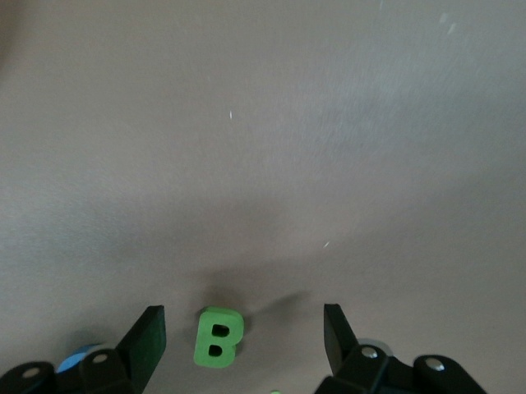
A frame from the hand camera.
The straight-line distance between the gripper tips and the small green letter located at [222, 326] is two centimetres.
